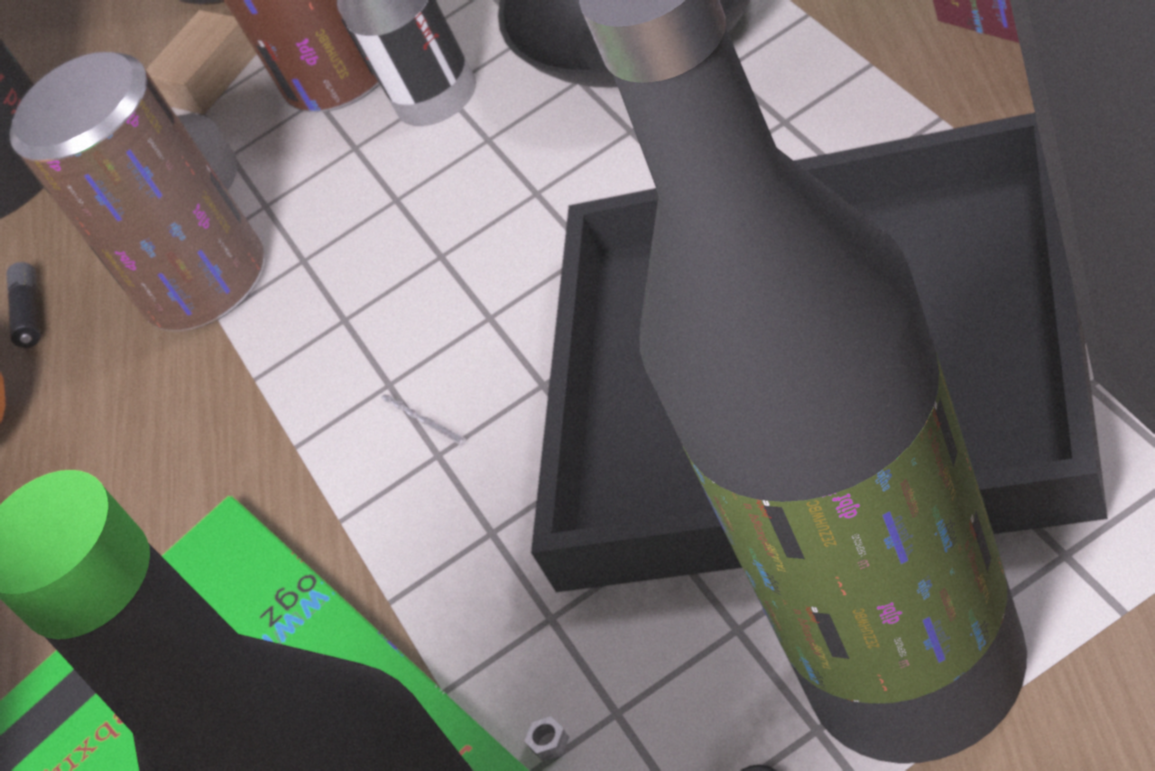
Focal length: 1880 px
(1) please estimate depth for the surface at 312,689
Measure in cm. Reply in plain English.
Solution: Estimated at 43.3 cm.
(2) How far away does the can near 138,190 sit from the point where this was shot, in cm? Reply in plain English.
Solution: I'd say 81.7 cm.
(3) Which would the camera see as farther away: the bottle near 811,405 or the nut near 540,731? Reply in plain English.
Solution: The nut.
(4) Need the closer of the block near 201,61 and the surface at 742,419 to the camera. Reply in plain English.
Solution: The surface at 742,419 sits closer.
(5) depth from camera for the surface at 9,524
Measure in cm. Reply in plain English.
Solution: Roughly 38.3 cm.
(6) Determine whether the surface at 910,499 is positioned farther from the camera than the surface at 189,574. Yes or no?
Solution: no
